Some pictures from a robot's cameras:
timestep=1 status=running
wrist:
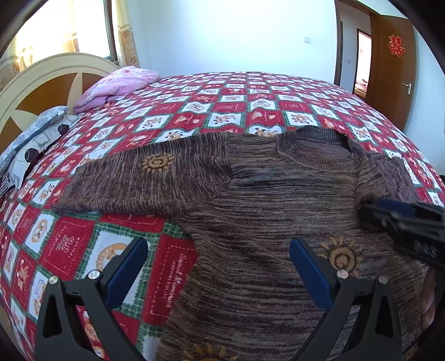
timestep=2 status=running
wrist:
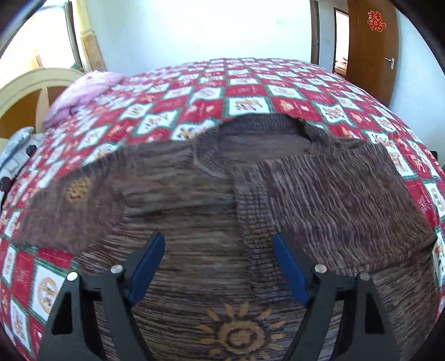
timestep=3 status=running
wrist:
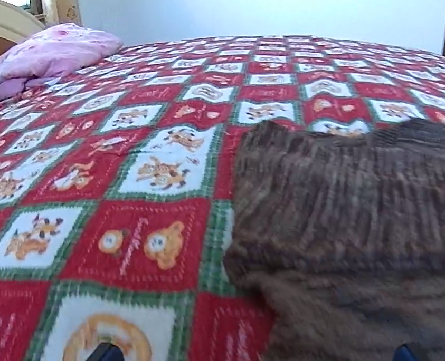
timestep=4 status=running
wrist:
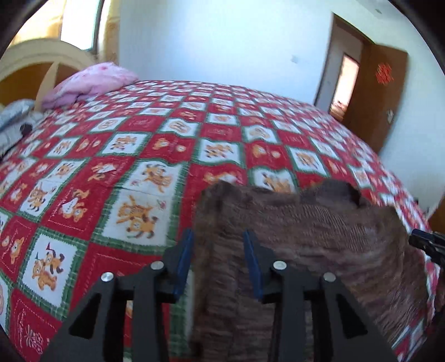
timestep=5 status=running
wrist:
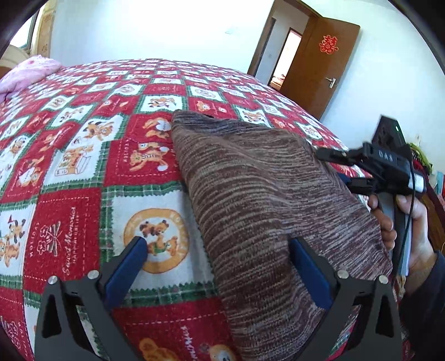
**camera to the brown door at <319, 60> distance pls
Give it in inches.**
approximately 59.7 in

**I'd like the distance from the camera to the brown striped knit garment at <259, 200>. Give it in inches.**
approximately 4.4 in

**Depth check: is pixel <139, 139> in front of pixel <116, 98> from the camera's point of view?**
yes

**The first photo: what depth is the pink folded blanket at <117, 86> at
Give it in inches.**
approximately 29.5 in

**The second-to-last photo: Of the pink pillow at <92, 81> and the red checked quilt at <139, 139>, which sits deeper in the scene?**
the pink pillow

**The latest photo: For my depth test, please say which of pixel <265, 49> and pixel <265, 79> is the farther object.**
pixel <265, 79>

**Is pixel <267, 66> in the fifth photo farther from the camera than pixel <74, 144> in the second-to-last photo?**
yes

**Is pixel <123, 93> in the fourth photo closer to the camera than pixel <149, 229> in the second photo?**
no

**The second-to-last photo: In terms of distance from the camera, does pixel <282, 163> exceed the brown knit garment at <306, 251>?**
yes

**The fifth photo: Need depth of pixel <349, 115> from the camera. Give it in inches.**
approximately 57.4 in

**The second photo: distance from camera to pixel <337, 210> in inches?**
approximately 5.0 in

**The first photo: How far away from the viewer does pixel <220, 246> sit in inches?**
approximately 5.8 in

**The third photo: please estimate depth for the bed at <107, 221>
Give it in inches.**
approximately 9.4 in

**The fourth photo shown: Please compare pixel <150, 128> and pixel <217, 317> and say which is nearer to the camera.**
pixel <217, 317>

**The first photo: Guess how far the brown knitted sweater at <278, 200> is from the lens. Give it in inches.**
approximately 7.0 in

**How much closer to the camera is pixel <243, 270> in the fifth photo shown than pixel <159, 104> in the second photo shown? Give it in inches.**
11.8 in

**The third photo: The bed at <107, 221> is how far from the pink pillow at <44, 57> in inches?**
approximately 37.7 in

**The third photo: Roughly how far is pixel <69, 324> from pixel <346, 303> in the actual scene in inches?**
approximately 6.0 in

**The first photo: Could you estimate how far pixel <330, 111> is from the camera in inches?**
approximately 15.7 in

